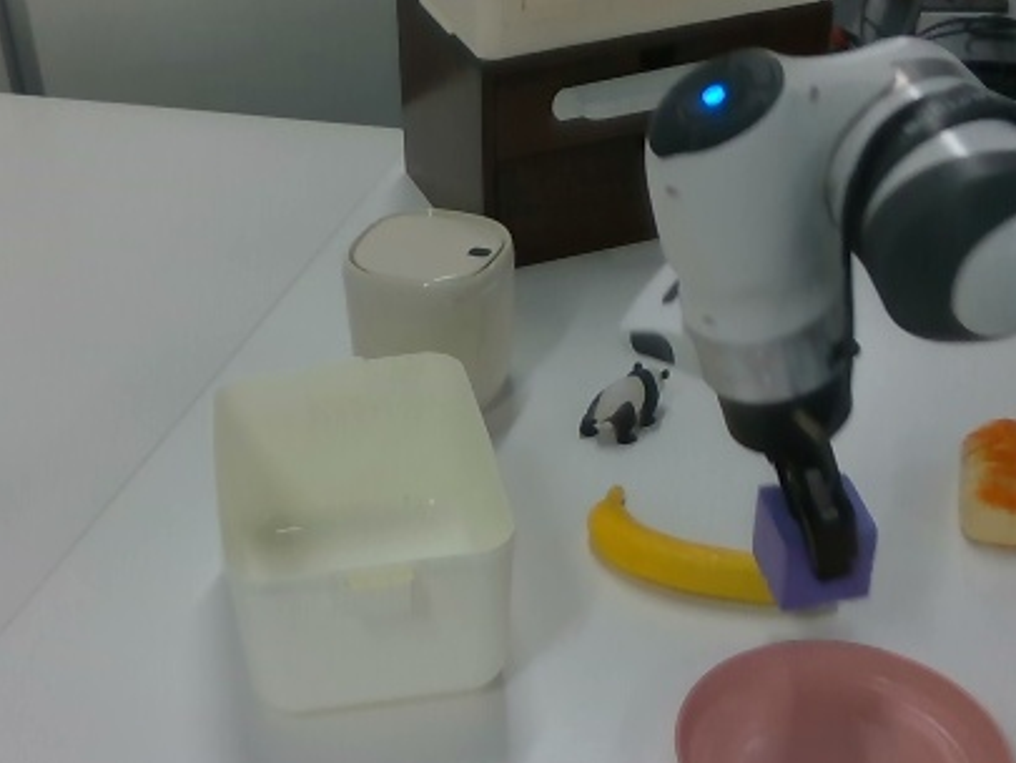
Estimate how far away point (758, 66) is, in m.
0.747
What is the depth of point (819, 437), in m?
0.878
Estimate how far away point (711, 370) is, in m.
0.854
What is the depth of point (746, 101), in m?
0.736
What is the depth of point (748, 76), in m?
0.745
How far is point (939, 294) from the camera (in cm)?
70.7
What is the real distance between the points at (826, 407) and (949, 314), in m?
0.158
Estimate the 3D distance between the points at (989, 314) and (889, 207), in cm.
6.8
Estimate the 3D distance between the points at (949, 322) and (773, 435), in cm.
17.2
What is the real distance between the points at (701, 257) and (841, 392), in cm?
14.8
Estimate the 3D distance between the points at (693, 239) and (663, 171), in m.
0.039
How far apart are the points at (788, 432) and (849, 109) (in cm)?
19.5
